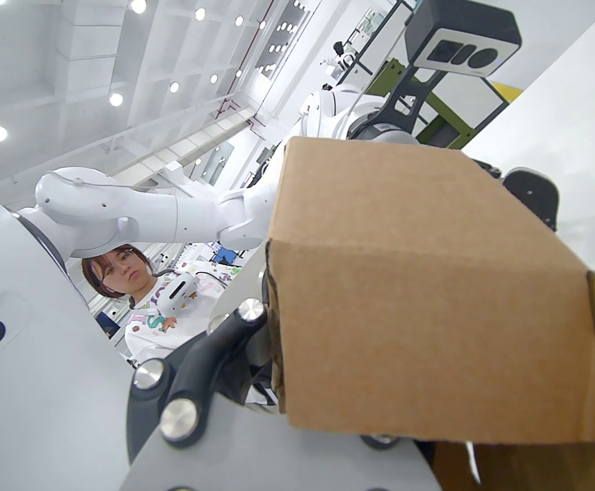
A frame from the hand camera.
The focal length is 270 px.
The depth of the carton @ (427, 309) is 2.4 inches.
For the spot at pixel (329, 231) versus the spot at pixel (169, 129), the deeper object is the spot at pixel (169, 129).
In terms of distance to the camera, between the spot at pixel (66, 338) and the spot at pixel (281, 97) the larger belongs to the spot at pixel (281, 97).
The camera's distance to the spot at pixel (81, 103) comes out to 144.4 inches.
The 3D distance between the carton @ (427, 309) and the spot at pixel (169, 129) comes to 232.2 inches.
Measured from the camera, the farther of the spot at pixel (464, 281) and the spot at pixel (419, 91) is the spot at pixel (419, 91).
